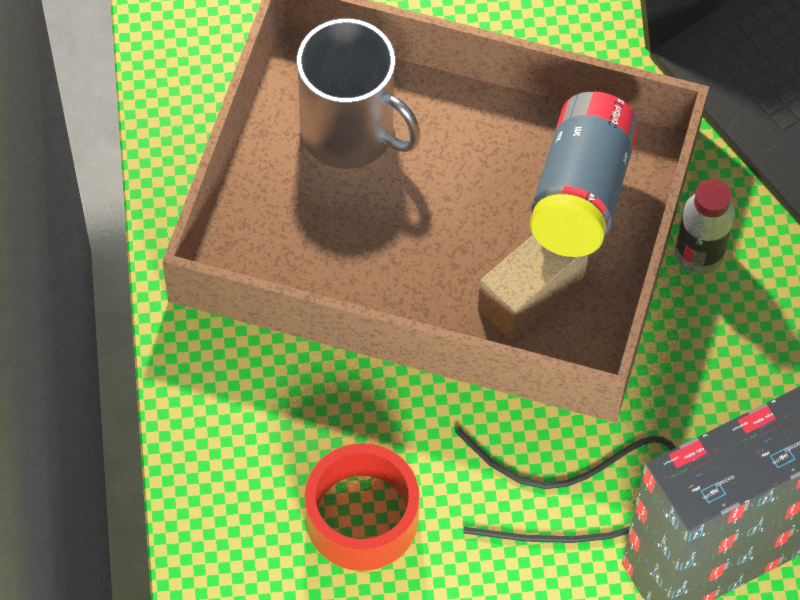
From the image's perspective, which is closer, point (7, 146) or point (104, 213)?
point (7, 146)

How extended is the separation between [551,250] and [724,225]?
149 mm

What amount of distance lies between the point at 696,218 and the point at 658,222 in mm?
92

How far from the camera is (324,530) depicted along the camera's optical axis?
2.132 m

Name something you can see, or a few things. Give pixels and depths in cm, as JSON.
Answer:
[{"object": "box", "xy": [527, 286], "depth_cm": 222.1}]

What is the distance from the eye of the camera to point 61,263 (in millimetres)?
2742

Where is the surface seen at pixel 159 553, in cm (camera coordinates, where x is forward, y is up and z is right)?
(217.3, -20.9, -19.8)

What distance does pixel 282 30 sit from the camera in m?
2.401

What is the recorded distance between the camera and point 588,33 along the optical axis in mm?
2407

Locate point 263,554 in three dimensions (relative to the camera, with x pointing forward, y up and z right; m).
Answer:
(2.173, -0.210, -0.112)

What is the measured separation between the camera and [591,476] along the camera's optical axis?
2.205 m

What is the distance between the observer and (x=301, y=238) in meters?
2.304

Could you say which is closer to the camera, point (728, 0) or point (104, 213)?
point (728, 0)

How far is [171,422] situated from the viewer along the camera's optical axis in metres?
2.226

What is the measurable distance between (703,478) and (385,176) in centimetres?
49.1

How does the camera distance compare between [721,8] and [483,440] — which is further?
[721,8]

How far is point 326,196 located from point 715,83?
1.202 ft

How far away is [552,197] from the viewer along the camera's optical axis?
7.179ft
